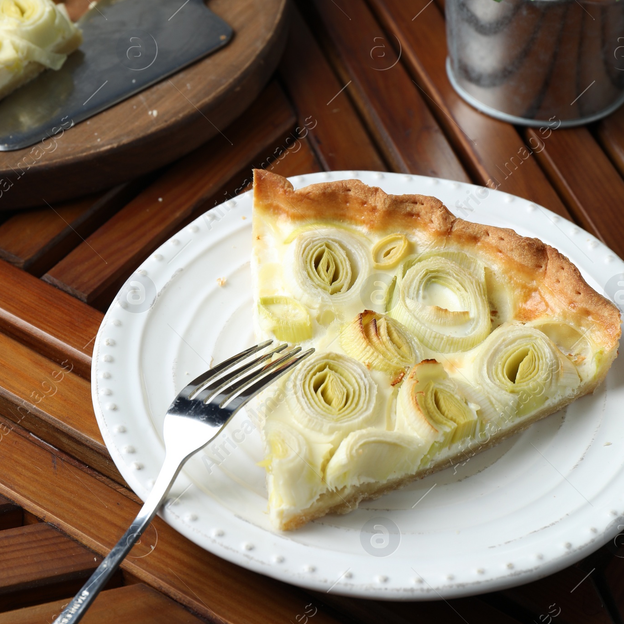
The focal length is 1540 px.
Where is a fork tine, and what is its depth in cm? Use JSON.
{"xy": [235, 373], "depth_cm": 48.8}
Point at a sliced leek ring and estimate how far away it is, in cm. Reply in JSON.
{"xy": [521, 371], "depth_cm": 49.1}
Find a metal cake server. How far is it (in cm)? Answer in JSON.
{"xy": [142, 27], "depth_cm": 63.6}
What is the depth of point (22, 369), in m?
0.526
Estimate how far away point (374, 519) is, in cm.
47.4
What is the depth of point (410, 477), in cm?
48.4
